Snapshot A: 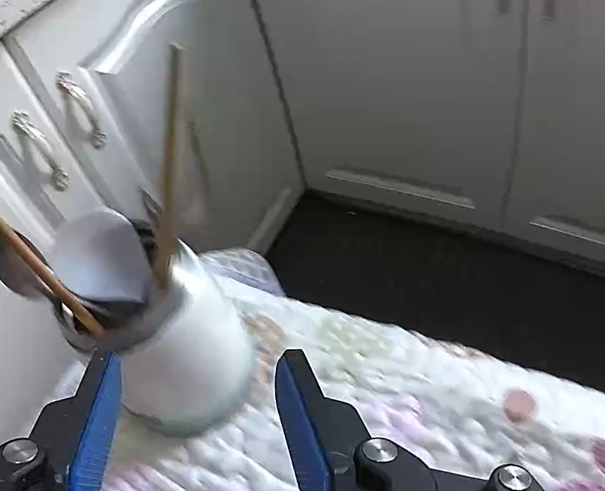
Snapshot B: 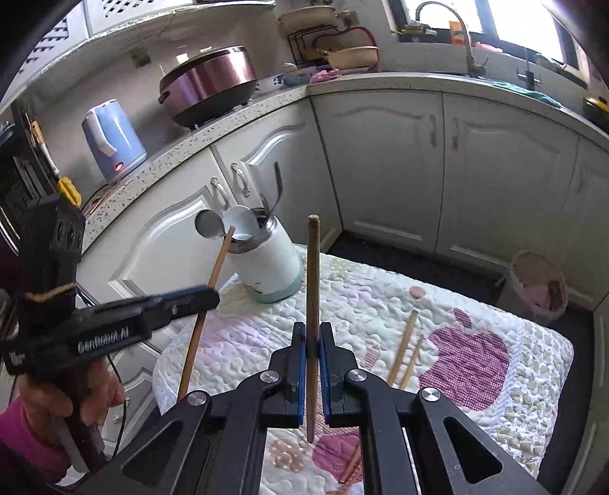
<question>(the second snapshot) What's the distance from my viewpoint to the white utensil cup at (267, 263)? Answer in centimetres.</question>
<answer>32.8 centimeters</answer>
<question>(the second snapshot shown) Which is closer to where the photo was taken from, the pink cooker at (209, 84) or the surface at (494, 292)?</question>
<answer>The pink cooker at (209, 84)</answer>
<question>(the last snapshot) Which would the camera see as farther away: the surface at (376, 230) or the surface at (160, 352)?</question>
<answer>The surface at (376, 230)</answer>
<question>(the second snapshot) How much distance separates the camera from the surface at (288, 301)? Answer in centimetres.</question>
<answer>37.5 centimeters</answer>
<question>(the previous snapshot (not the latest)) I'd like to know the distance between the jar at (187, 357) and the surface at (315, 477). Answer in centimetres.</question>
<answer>18.0 centimeters</answer>
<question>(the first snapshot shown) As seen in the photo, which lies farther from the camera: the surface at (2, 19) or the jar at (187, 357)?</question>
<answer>The surface at (2, 19)</answer>
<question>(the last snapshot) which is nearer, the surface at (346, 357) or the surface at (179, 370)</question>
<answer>The surface at (346, 357)</answer>
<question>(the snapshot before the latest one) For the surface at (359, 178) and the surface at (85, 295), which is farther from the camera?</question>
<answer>The surface at (359, 178)</answer>
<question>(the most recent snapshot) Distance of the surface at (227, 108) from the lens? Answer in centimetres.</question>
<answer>55.0 centimeters</answer>
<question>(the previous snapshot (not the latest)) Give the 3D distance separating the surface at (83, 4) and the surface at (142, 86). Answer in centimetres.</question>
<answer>14.5 centimeters</answer>
